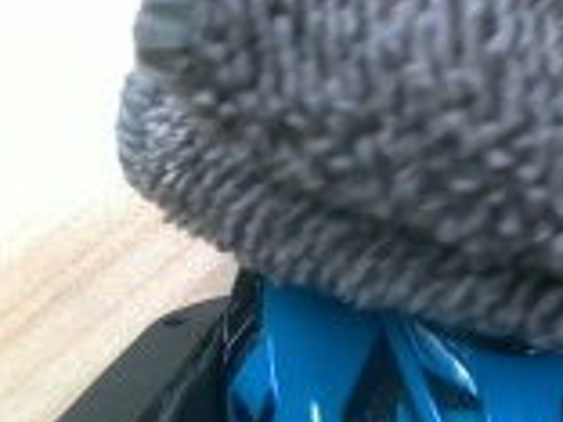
How far is the spot at (x=265, y=9) from where the picture was taken (metres)? Approximately 0.068 m
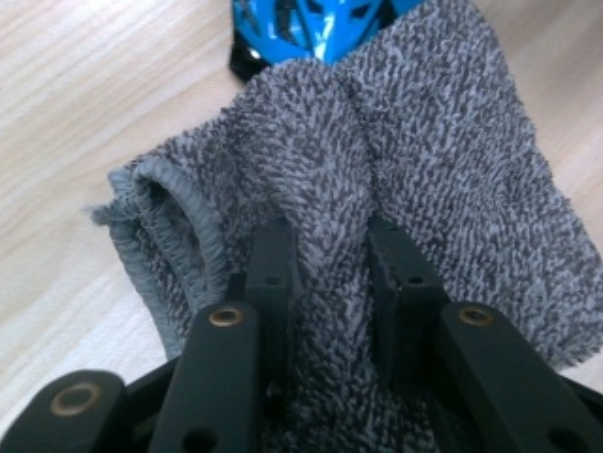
How far is the spot at (x=479, y=267) from where the picture was taken (metres)? Approximately 0.093 m
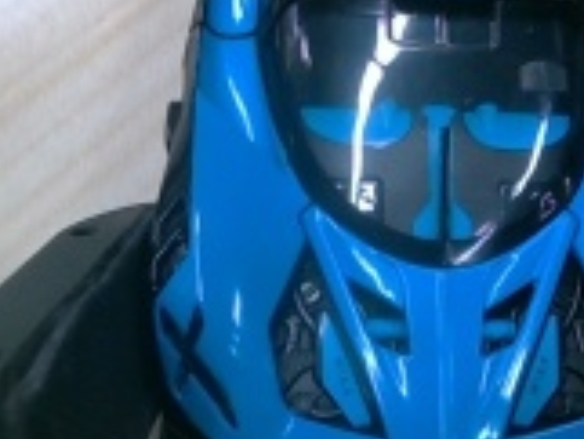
How far is the spot at (x=41, y=19) from where the picture was taken (metres)? Approximately 0.135 m
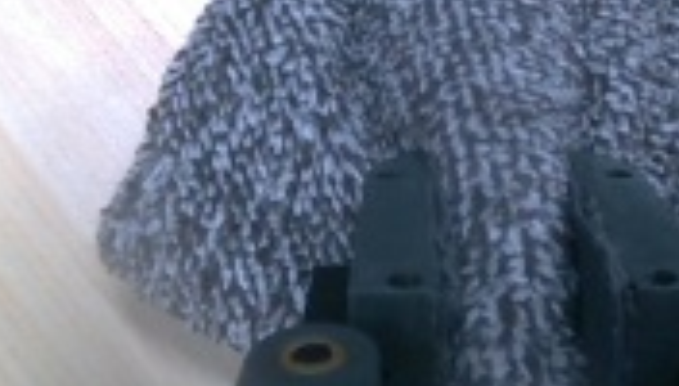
How far is the spot at (x=160, y=40) from where the picture was taken (metres)? Approximately 0.149 m
